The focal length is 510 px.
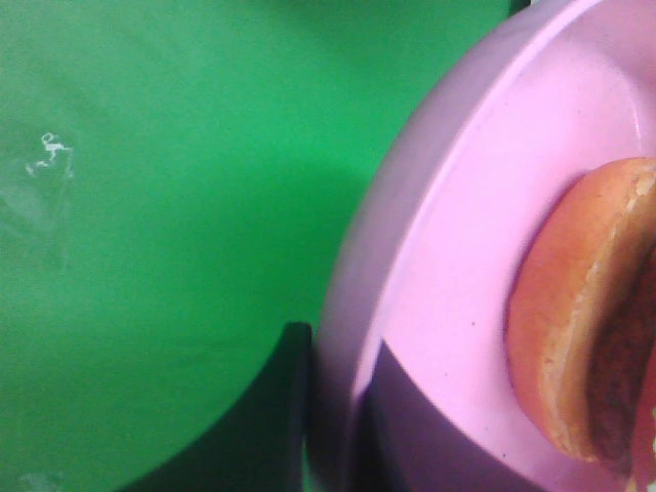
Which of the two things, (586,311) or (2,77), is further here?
(2,77)

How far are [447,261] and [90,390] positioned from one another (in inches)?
6.64

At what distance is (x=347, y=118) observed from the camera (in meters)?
0.297

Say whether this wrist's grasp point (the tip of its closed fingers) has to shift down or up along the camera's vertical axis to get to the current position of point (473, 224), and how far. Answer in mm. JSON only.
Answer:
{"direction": "up", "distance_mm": 32}

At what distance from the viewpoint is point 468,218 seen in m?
0.142

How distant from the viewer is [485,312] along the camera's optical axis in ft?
0.511

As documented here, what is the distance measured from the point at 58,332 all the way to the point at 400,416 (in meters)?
0.179

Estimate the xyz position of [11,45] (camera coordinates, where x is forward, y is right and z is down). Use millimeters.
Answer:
(190, -116, -67)

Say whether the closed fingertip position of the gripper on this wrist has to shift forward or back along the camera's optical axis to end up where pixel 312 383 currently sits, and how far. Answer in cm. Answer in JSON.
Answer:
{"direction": "back", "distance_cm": 2.2}

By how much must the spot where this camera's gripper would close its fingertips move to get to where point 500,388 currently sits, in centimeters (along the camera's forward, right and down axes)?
(4.0, 5.3, 1.9)

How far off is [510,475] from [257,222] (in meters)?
0.212

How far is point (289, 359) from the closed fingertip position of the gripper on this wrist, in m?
0.026

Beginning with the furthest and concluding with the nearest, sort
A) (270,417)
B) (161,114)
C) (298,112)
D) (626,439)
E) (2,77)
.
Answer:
(298,112), (161,114), (2,77), (626,439), (270,417)

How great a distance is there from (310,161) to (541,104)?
0.157 meters

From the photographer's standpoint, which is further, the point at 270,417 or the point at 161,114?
the point at 161,114

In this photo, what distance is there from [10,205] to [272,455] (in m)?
0.176

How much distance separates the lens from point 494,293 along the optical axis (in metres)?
0.157

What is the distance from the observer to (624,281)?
15.0 centimetres

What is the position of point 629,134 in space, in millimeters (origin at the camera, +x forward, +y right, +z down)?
(164, 95, -29)

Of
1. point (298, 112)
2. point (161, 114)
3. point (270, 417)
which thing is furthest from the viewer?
point (298, 112)

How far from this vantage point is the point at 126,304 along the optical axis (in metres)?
0.228

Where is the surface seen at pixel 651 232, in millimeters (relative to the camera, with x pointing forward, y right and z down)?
(149, 93, 1)

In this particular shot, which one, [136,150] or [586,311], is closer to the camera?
[586,311]

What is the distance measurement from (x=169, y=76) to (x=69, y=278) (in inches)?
3.79

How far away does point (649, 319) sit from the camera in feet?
0.478

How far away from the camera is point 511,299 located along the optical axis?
16.3cm

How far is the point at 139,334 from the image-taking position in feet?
0.767
